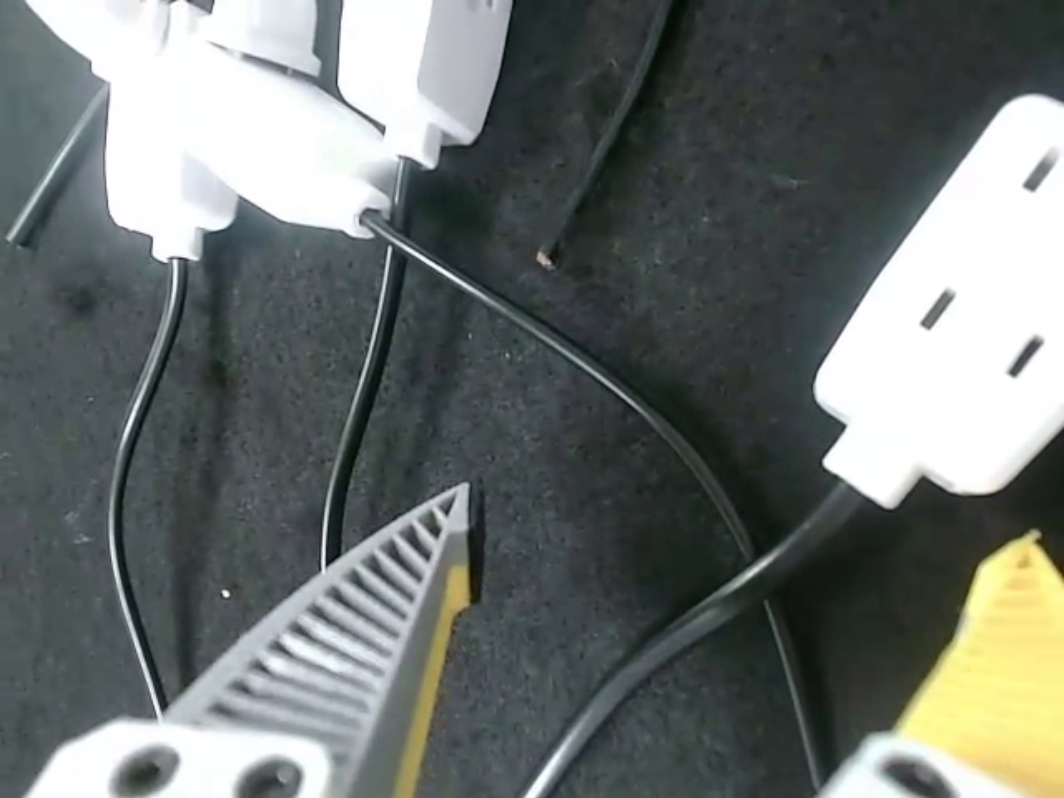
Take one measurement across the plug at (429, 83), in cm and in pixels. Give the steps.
Physical size: about 3.2 cm
Endpoints: (338, 83), (496, 83)
Size in pixels = 496 - 338 = 158 px
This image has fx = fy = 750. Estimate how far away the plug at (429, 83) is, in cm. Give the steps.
Depth = focal length * physical size / size in pixels = 750 * 3.2 / 158 = 15.2 cm
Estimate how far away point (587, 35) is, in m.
0.152
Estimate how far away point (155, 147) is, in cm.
16.8
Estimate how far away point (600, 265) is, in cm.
14.6
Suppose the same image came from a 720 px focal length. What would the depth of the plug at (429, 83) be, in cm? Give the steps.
Depth = focal length * physical size / size in pixels = 720 * 3.2 / 158 = 14.6 cm
